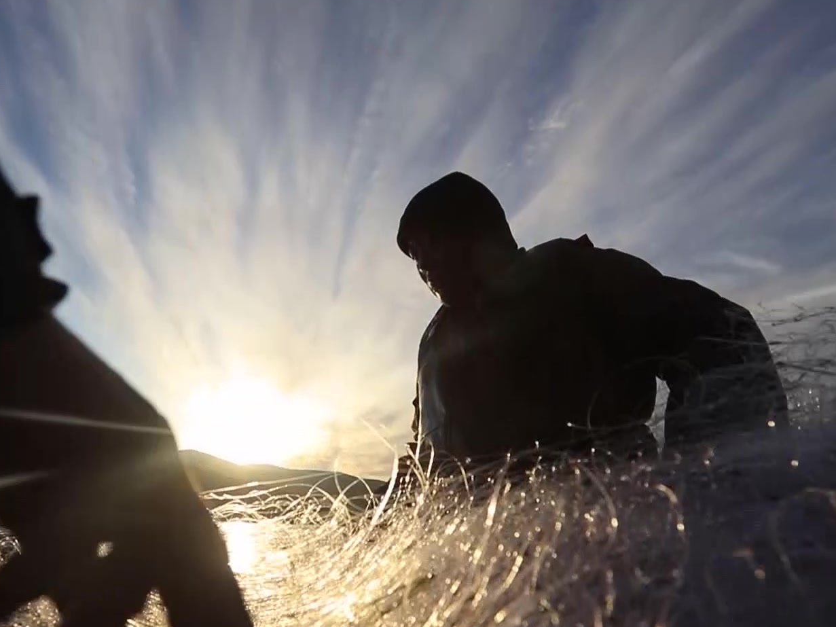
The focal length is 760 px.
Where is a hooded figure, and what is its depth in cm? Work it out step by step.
Pixel: (570, 342)
Endpoints: (400, 248), (786, 409)
Span in the image = √((786 − 400)² + (409 − 248)²) = 418 px
Actual span ≈ 82.0 cm
Distance from the camera = focal length × actual span / span in the image = 760 × 82.0 / 418 = 149.1 cm
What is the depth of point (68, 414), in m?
0.78
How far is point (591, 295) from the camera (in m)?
1.54
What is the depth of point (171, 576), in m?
0.77
